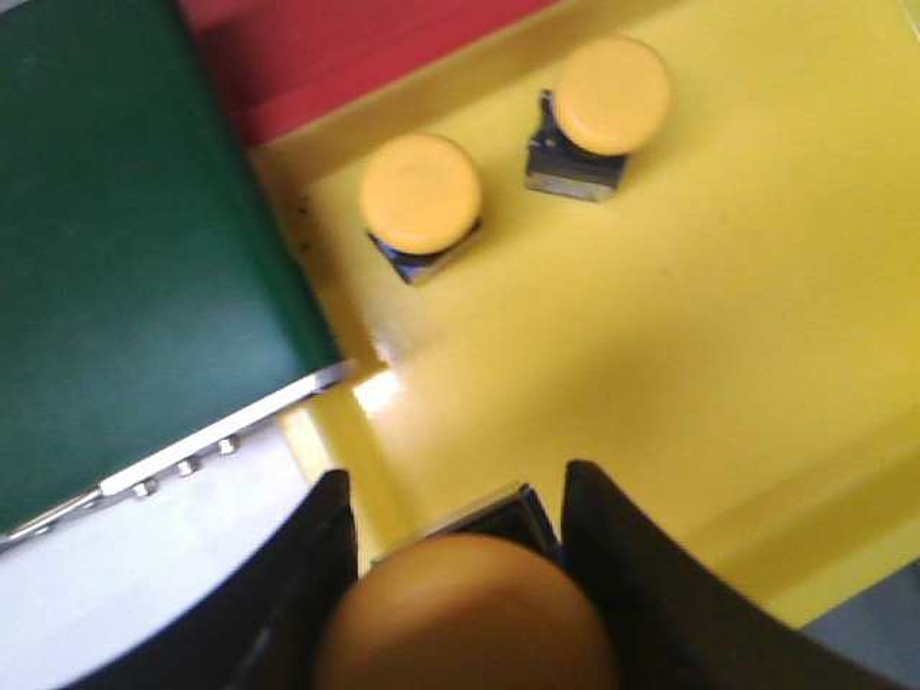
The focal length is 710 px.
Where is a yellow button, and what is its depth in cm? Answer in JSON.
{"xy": [420, 186], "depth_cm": 21.7}
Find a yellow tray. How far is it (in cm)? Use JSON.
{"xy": [705, 331], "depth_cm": 29.1}
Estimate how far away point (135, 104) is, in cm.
22.6
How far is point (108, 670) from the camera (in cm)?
6.4
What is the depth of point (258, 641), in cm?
6.9
